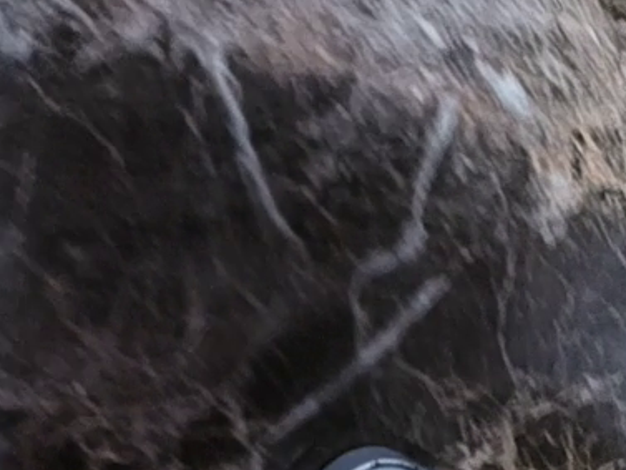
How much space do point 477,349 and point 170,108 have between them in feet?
0.24

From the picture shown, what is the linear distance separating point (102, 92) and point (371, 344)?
0.204 ft

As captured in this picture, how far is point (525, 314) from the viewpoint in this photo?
0.11 m

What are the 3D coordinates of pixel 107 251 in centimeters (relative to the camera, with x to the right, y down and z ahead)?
(-3.2, 0.2, 8.4)

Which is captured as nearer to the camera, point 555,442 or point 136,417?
point 136,417

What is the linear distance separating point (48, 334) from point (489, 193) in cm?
8.3

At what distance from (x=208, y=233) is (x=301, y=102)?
0.087 feet

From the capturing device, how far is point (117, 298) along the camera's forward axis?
0.279 ft

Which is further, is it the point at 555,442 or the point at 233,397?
the point at 555,442

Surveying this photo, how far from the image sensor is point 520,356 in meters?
0.11

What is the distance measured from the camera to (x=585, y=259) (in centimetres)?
11.6

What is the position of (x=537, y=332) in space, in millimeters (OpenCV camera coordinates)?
(47, 20, 113)

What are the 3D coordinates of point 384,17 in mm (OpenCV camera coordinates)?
(13, -40, 98)

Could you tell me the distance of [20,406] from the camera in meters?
0.08

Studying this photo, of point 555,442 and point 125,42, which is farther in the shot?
point 555,442

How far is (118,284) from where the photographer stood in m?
0.09

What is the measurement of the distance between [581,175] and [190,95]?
0.274 feet

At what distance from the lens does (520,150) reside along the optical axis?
0.358 ft

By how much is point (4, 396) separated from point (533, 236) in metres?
0.10

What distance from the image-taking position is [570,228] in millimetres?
115

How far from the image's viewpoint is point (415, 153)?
0.10 m
